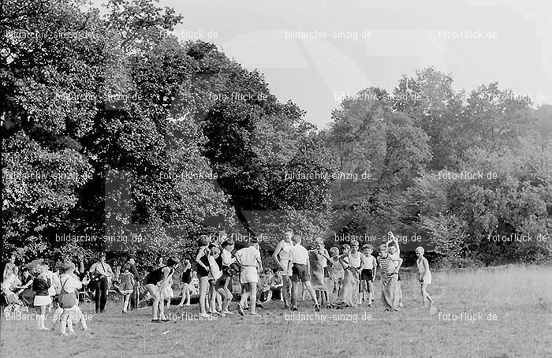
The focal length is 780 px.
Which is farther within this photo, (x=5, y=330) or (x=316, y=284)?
(x=316, y=284)

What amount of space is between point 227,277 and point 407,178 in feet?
113

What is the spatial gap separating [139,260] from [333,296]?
7.85 meters

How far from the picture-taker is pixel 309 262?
21453 millimetres

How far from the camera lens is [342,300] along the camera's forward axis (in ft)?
71.2

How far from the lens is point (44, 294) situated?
17734 millimetres

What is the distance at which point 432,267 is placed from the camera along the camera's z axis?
1613 inches

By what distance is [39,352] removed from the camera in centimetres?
1479

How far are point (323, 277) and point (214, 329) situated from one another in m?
5.41

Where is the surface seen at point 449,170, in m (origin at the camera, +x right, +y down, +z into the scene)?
(10.93, -0.52, 48.88)

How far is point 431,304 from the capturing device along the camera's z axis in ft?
70.0

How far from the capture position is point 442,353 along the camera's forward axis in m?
14.3

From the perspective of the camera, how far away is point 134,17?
3111 cm

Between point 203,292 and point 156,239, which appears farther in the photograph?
point 156,239

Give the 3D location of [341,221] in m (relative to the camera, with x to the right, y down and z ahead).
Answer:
(4.16, 2.75, 49.72)

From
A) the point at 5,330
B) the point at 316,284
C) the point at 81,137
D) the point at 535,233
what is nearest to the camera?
the point at 5,330

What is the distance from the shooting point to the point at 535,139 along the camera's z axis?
171 ft

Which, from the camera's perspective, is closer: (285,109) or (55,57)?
(55,57)

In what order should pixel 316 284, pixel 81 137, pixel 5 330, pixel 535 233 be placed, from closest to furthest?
pixel 5 330, pixel 316 284, pixel 81 137, pixel 535 233

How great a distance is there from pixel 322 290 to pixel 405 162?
30134mm

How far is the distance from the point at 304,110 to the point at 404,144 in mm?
10669

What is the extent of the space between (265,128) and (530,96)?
22796 mm

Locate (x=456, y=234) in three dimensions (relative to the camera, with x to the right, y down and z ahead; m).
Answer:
(8.82, 2.72, 38.06)
